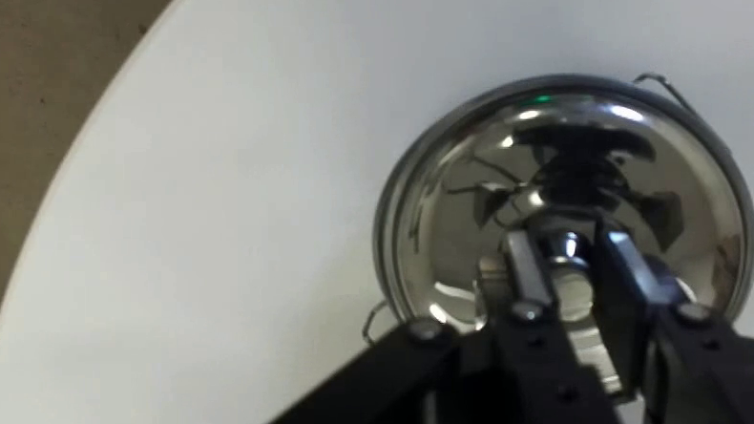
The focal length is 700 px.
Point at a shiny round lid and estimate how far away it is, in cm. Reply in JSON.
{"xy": [570, 148], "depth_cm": 17.7}
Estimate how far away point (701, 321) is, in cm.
12.7
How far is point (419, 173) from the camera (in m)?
0.182
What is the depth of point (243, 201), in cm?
26.1
